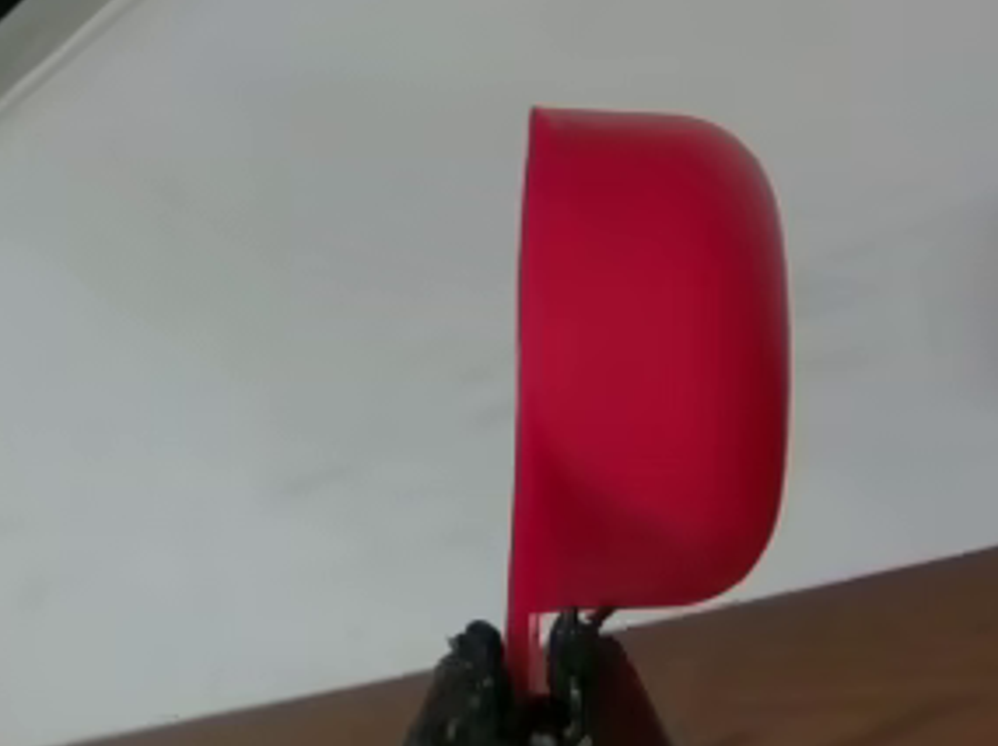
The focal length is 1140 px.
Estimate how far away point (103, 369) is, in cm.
52.2
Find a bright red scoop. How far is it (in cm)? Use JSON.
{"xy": [649, 404], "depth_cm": 9.7}
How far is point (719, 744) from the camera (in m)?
0.464
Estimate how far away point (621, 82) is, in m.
0.358
